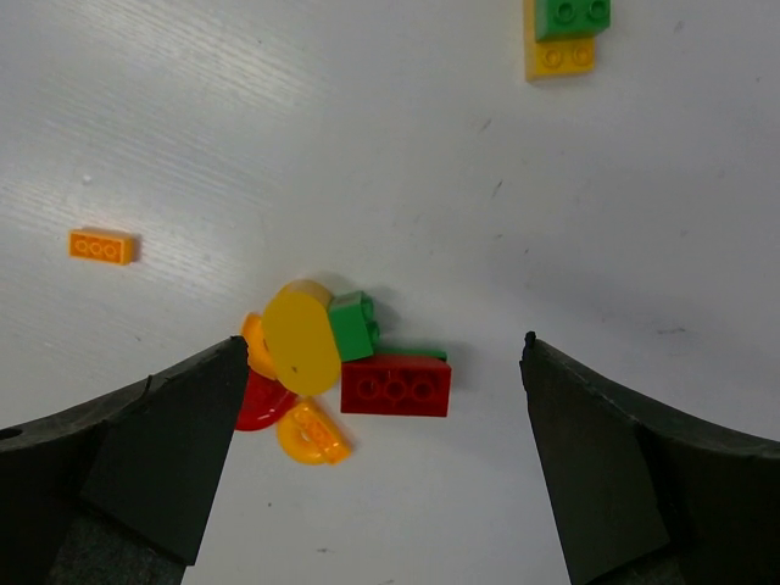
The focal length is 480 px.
Suppose this photo were printed on window glass so it reads correctly from indoors. Seen from outdoors, is the green lego located at (562, 18) to the left or right of the red lego located at (383, 383)?
left
If the picture were mirrored top-to-bottom, would the yellow lego located at (310, 438) then sit nearer the bottom edge than the green lego located at (562, 18)?
no
If an object sitting exactly at the photo's centre swapped places with the green lego located at (562, 18), which way would that object move, right or left?
right
